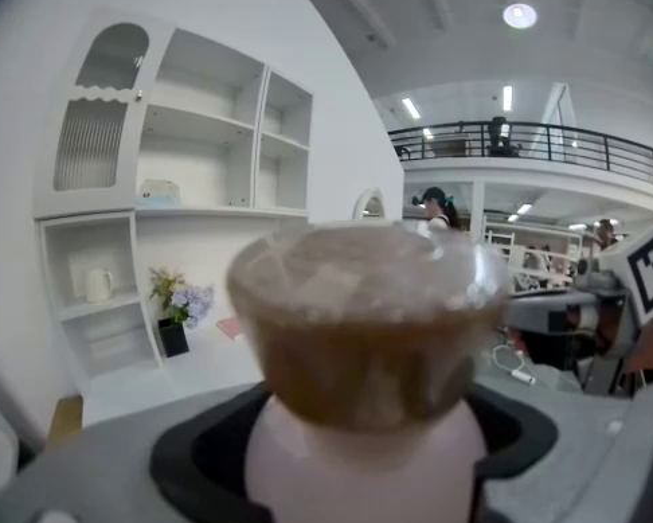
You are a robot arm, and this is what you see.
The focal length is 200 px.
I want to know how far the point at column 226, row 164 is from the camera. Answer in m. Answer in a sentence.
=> Along the camera's viewing axis, the point at column 226, row 164 is 0.904 m out.
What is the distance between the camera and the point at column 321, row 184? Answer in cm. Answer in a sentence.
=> The camera is separated from the point at column 321, row 184 by 131.1 cm.
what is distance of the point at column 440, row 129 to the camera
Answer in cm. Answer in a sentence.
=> The camera sees the point at column 440, row 129 at a depth of 339.4 cm.
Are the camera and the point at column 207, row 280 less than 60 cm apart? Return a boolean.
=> False
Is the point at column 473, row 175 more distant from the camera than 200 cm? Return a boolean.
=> True
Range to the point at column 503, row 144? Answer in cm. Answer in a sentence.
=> In camera coordinates, the point at column 503, row 144 has a depth of 281.1 cm.
